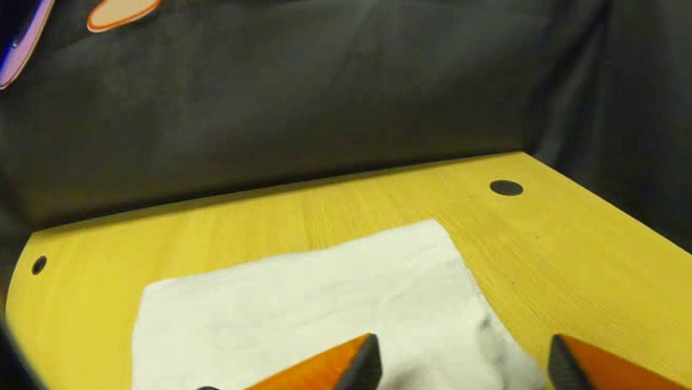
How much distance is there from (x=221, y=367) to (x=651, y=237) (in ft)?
1.66

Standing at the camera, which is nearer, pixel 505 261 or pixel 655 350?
pixel 655 350

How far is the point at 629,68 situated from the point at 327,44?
2.104 ft

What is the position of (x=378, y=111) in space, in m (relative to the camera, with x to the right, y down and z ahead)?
(0.043, -0.138, 0.481)

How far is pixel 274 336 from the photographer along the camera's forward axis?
251 mm

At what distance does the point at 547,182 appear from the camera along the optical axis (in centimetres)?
46.2

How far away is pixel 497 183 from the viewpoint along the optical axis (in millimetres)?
475

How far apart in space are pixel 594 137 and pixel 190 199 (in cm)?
85.5

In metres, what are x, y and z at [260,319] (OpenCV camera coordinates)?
(-0.082, 0.117, 0.269)

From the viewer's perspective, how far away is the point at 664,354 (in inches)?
5.99

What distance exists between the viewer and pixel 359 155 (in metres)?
0.52

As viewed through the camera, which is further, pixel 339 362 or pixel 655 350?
pixel 655 350

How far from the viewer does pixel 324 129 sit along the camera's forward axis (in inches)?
19.00

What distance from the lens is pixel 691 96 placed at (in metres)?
0.37

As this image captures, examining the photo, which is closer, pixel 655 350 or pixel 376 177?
pixel 655 350

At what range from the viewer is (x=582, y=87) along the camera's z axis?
21.62 inches

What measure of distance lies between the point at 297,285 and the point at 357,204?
0.640 feet
